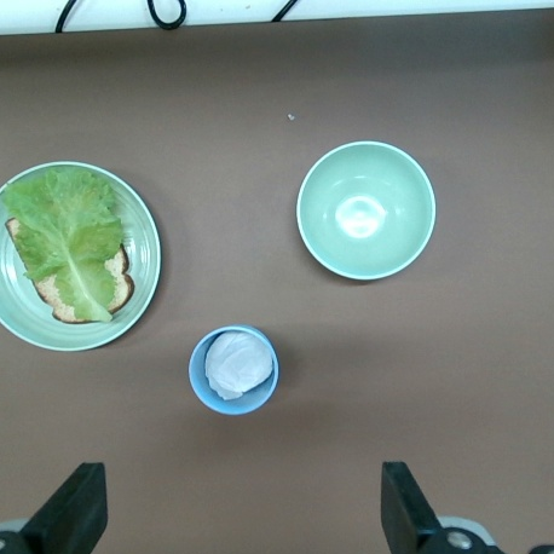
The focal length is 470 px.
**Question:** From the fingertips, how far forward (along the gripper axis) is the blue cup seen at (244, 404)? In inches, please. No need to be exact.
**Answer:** 11

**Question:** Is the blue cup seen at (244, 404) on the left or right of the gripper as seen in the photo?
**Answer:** left

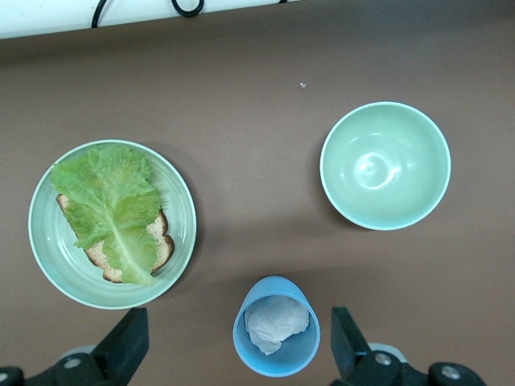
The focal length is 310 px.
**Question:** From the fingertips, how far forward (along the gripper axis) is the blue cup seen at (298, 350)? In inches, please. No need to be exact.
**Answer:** 6

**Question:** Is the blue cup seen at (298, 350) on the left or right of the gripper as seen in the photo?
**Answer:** right

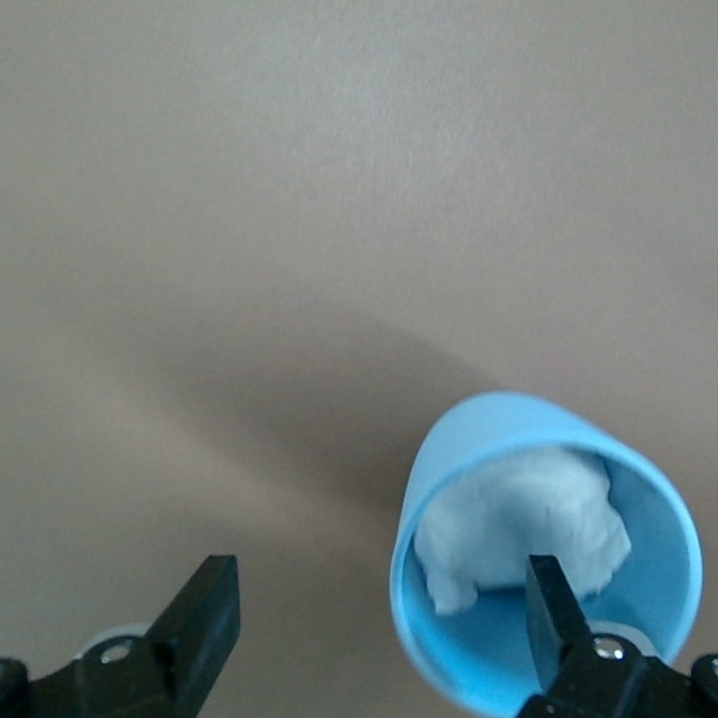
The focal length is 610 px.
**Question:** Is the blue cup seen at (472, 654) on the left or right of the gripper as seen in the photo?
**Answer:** right

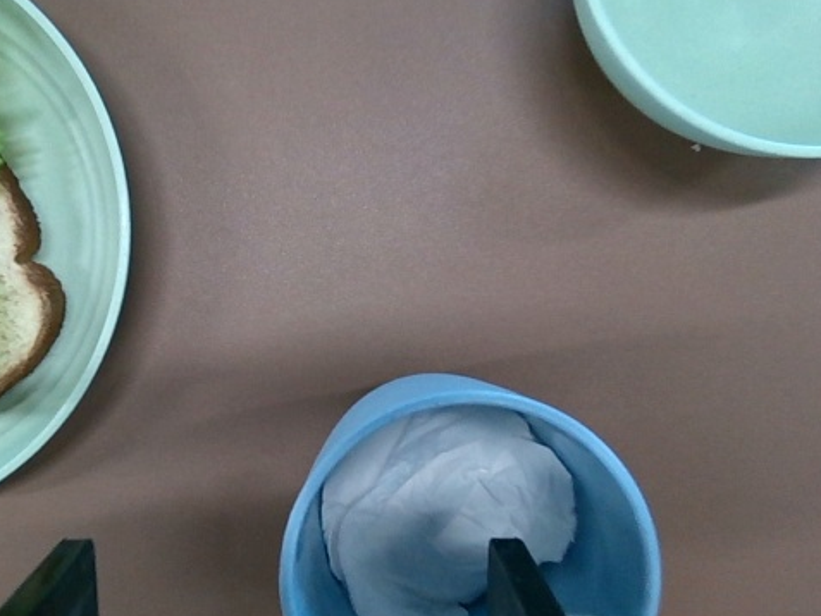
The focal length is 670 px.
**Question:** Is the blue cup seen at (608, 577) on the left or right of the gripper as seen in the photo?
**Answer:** right

